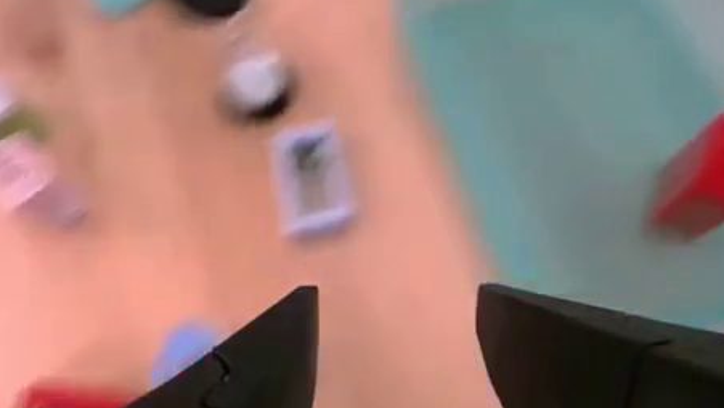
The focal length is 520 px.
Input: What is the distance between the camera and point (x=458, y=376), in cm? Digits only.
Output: 26.8
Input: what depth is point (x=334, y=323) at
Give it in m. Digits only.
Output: 0.282
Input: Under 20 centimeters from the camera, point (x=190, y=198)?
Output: No.
